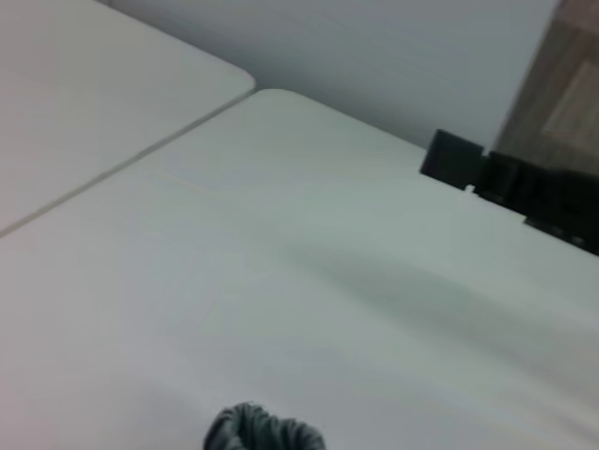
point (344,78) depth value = 66.8cm.
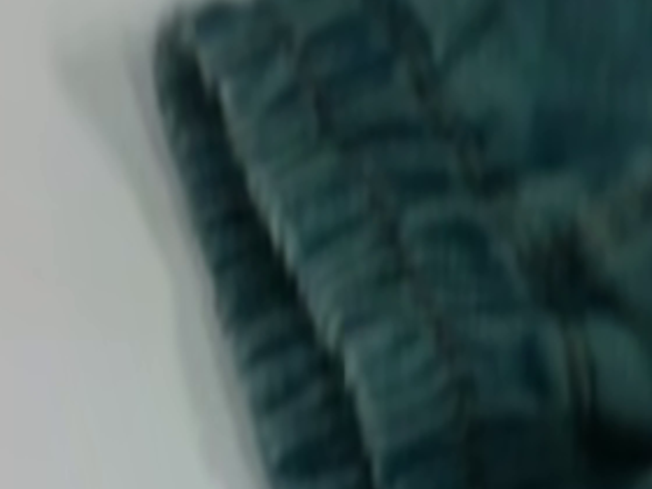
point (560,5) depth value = 28.0cm.
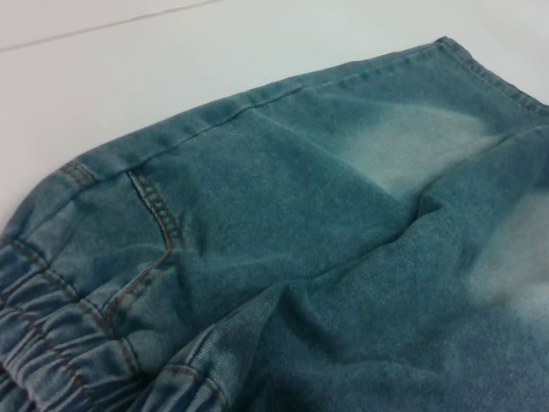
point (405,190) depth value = 35.5cm.
